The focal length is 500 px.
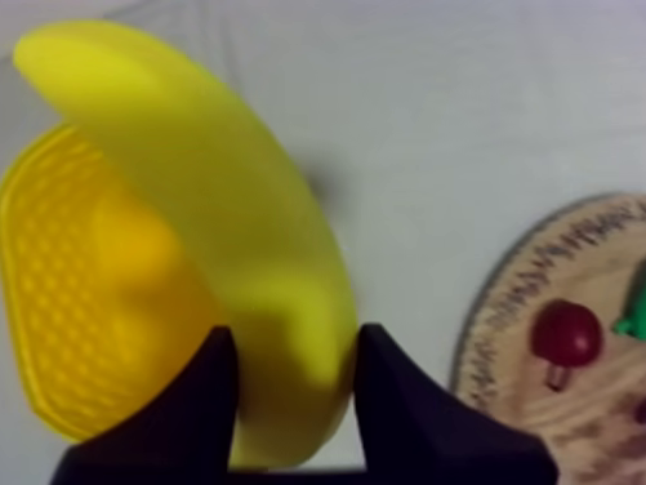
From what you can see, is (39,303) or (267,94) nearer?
(39,303)

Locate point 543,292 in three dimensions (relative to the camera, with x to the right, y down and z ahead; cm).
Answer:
(17.6, 3.9, 36.8)

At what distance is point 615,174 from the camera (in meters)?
0.376

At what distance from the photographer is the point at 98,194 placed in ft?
1.260

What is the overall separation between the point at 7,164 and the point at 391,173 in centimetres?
37.7

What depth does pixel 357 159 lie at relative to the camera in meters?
0.401

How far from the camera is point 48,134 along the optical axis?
30.3 cm

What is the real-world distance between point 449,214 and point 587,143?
0.143 metres

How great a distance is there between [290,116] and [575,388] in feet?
1.093

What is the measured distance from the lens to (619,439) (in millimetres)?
357

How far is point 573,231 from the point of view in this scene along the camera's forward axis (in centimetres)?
36.7

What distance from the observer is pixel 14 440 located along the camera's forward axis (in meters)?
0.414

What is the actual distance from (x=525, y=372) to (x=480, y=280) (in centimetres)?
8.4

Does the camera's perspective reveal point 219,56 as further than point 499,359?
Yes

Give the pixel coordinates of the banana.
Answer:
[205, 232]

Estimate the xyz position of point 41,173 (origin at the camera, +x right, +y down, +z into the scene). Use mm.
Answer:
(-205, -51, 322)

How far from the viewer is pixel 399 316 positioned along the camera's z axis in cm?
39.0

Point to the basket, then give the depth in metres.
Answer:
(76,311), 0.374 metres
